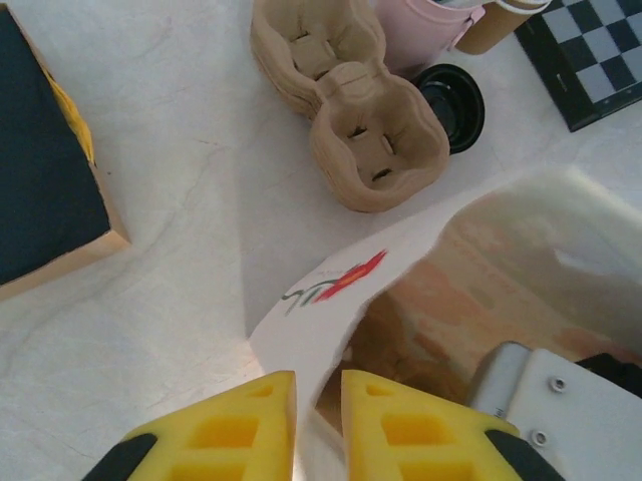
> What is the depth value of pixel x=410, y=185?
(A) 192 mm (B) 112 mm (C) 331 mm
C
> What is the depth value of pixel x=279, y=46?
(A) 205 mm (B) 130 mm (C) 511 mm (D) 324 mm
D
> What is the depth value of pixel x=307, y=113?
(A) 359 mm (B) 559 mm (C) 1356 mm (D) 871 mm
A
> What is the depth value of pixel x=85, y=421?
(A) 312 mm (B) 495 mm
A
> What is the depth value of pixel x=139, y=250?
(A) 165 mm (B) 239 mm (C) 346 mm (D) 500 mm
C
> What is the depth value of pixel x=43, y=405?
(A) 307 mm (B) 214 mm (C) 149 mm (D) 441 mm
A
